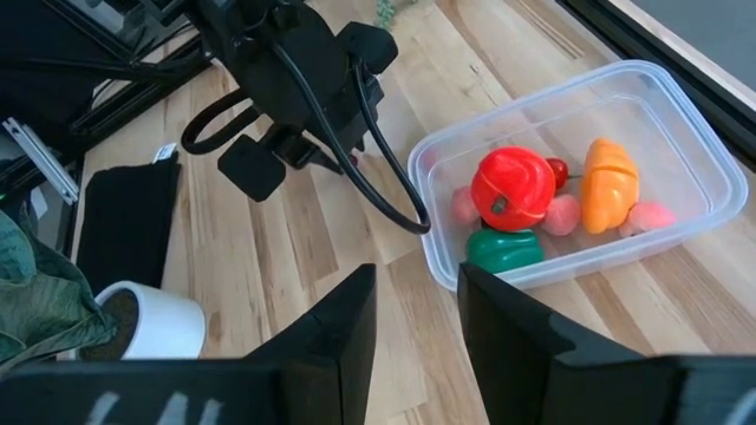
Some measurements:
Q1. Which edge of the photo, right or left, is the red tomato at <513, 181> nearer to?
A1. Right

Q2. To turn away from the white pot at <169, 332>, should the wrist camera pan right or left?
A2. Right

